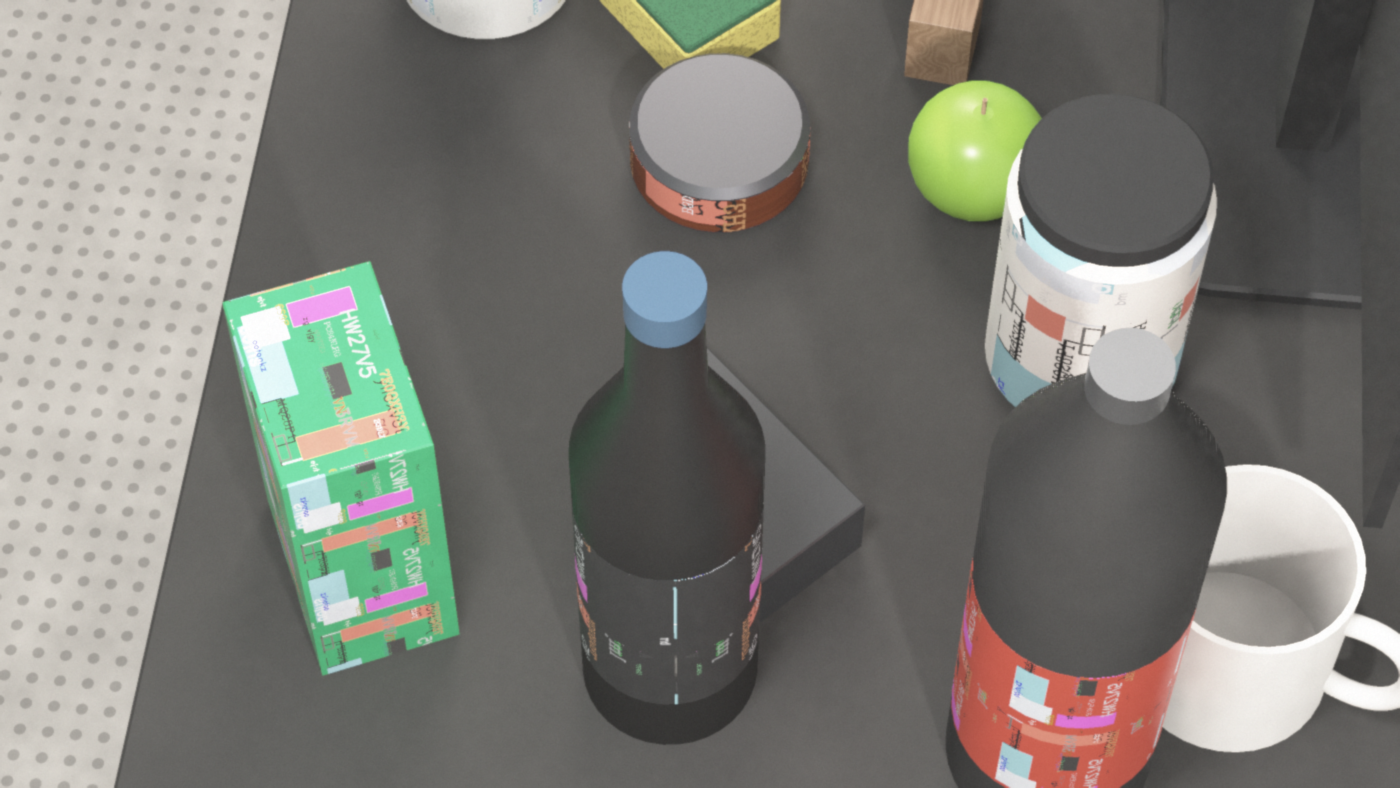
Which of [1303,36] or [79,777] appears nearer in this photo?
[1303,36]

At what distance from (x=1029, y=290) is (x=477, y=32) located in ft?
1.101

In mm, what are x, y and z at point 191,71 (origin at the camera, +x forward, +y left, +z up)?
(2614, 411, 261)

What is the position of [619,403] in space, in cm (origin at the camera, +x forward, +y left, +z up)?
(120.2, 3.0, -0.4)

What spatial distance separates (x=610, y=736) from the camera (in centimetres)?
138.5

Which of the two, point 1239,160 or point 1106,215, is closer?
point 1106,215

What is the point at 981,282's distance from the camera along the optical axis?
150.6 cm

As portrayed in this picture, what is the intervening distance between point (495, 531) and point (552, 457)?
0.045 metres

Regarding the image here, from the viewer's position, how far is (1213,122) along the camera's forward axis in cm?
154.1

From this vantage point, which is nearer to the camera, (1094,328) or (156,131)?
(1094,328)

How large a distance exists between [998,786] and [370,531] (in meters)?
0.279

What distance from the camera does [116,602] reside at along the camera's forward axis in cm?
236.3

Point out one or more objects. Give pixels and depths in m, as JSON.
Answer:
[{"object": "block", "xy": [942, 39], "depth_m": 1.536}, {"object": "can", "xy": [719, 142], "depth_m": 1.504}]

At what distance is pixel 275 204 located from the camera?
5.013 feet

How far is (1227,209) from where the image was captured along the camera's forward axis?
4.971 feet

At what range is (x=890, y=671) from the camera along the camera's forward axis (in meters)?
1.401

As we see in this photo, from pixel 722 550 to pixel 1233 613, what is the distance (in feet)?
0.920

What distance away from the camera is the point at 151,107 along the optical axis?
259.5 centimetres
